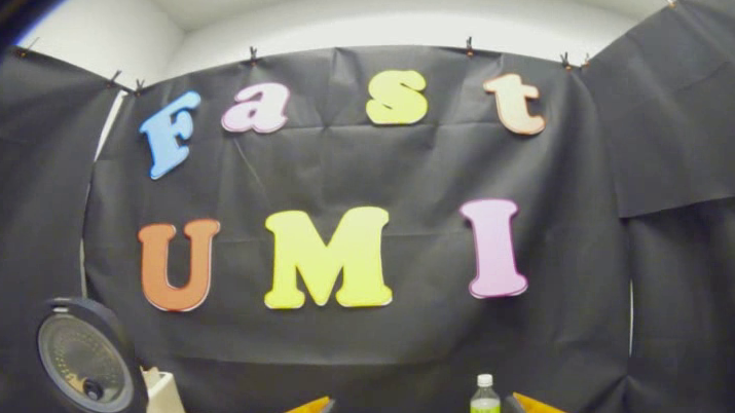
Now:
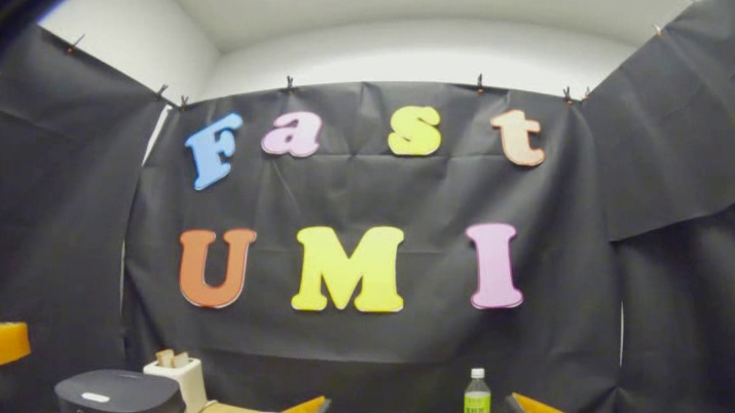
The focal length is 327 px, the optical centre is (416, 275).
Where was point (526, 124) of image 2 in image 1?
[523, 90]
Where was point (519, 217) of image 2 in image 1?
[520, 192]
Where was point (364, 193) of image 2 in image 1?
[340, 170]
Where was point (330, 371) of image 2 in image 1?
[316, 376]
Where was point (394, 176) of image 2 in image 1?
[374, 148]
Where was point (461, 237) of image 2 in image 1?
[454, 216]
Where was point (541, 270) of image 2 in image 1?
[545, 251]
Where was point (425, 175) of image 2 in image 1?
[410, 146]
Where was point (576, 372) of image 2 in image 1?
[583, 362]
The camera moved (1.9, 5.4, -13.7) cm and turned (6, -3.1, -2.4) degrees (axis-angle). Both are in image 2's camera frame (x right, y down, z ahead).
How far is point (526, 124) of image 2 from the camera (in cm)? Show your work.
Match in image 1: (523, 90)
Lens distortion: too large to triangulate
Depth ≈ 117.3 cm
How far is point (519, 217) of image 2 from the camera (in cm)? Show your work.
Match in image 1: (520, 192)
Lens distortion: too large to triangulate
Depth ≈ 106.1 cm
